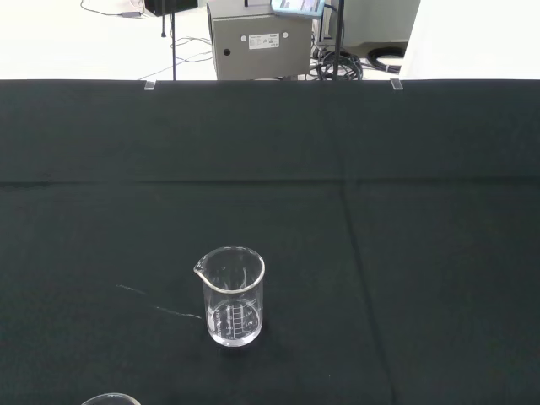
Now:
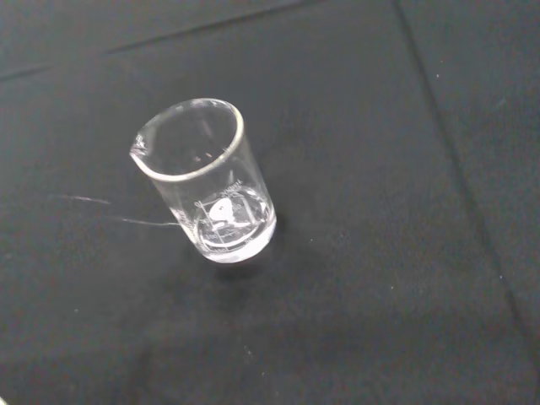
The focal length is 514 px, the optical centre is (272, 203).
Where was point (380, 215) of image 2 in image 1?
[326, 331]
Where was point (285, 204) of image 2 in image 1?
[268, 314]
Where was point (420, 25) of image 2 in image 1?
[356, 215]
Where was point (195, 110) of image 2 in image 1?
[238, 252]
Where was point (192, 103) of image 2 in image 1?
[237, 247]
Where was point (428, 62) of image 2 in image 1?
[359, 240]
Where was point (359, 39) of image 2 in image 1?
[319, 214]
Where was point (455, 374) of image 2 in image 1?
out of view
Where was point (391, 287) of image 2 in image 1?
[330, 375]
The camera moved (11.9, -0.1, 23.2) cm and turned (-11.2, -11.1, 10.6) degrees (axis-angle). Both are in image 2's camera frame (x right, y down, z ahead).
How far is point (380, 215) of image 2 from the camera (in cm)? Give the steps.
In image 1: (326, 331)
Lens distortion: small
Without the rotation = (326, 331) rotated by (11.2, 11.1, -10.6) degrees = (441, 210)
Parallax in x = 441 - 380 = 61 px
Pixels from centre = 441 - 272 = 169 px
Depth = (focal length * move right - pixels from centre * move ahead) / parallax = (514 * 11.9 - 169 * 23.2) / 61 = (6116.6 - 3920.8) / 61 = 2195.8 / 61 = 36.0 cm
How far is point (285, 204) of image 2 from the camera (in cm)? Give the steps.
In image 1: (268, 314)
Lens distortion: small
Without the rotation = (268, 314) rotated by (11.2, 11.1, -10.6) degrees = (379, 203)
Parallax in x = 379 - 285 = 94 px
Pixels from centre = 379 - 272 = 107 px
Depth = (focal length * move right - pixels from centre * move ahead) / parallax = (514 * 11.9 - 107 * 23.2) / 94 = (6116.6 - 2482.4) / 94 = 3634.2 / 94 = 38.7 cm
